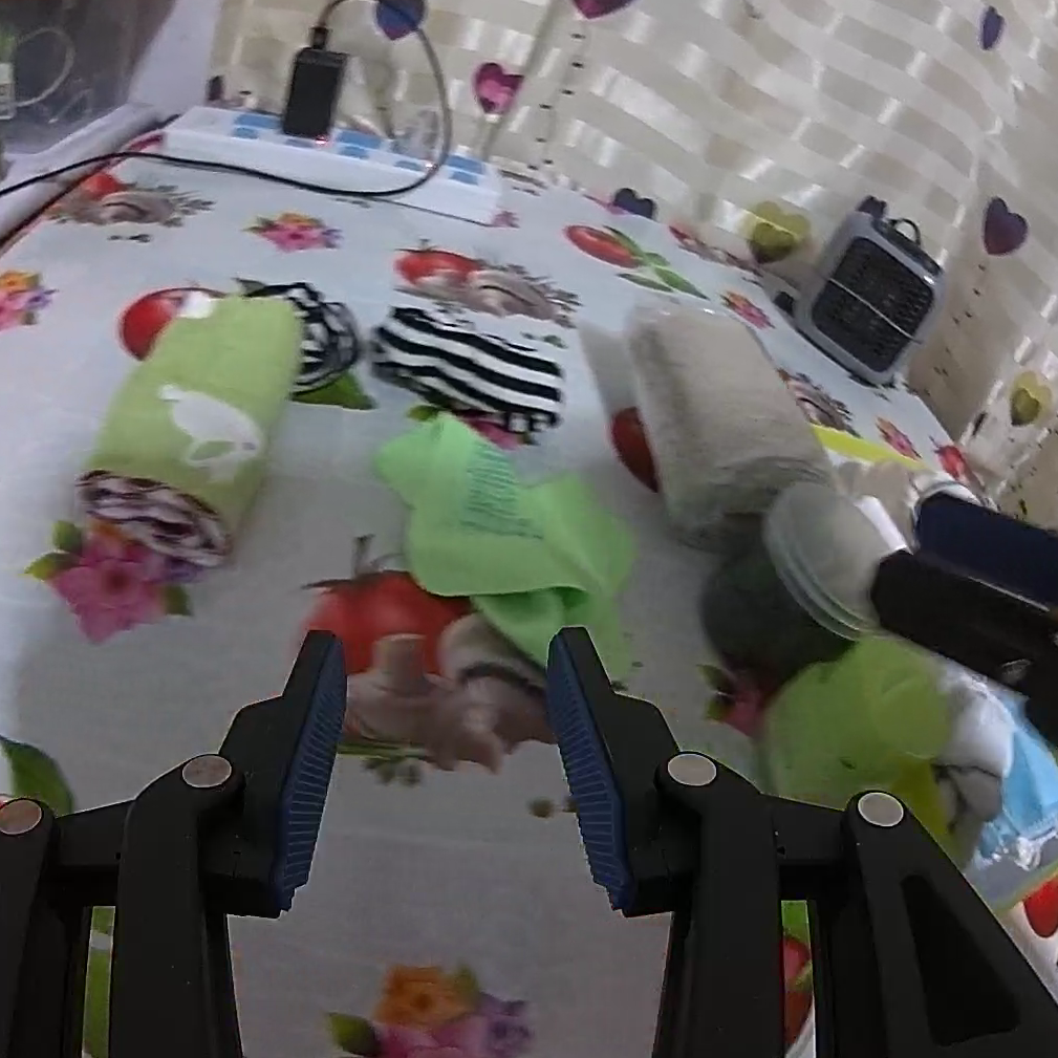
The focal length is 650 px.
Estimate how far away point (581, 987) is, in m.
0.141
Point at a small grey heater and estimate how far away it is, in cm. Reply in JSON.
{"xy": [865, 309], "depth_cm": 46.5}
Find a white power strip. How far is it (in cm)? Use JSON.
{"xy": [352, 163], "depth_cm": 42.0}
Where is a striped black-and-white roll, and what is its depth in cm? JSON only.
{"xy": [457, 367], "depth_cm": 26.7}
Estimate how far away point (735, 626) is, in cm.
23.2
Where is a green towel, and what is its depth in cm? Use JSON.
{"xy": [539, 556], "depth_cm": 22.0}
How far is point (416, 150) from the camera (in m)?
0.447
